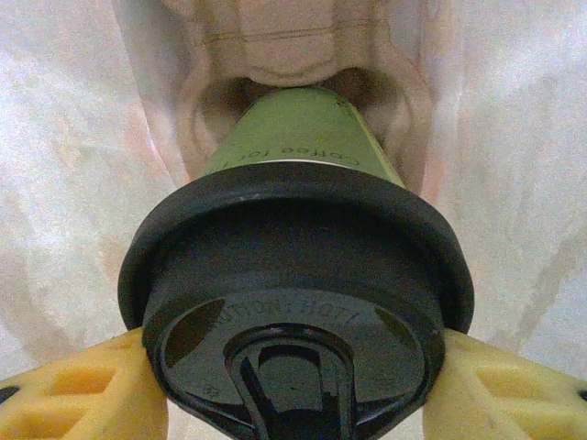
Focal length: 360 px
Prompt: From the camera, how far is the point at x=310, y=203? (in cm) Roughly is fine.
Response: 7 centimeters

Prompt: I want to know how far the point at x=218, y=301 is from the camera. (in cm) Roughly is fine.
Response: 6 centimeters

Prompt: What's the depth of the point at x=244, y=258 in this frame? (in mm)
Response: 64 millimeters

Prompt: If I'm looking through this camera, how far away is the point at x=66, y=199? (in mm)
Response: 97 millimeters

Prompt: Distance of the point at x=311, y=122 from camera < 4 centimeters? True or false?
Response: False

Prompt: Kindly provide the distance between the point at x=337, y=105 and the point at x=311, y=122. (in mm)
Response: 29 millimeters

